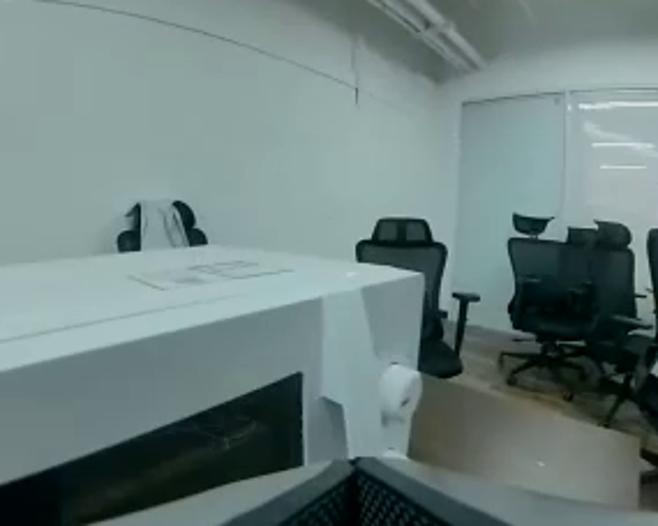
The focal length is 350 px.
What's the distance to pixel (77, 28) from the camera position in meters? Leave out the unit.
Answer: 1.35
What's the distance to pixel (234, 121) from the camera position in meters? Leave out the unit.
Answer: 2.01
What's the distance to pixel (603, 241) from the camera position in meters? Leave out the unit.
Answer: 1.81
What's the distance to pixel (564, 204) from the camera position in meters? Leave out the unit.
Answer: 2.81
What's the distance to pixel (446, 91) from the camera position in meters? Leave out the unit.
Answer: 3.50
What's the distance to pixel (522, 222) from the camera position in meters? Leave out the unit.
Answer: 2.55
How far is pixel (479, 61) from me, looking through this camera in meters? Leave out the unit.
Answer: 3.10
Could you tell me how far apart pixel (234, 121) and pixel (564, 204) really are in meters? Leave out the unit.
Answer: 2.82
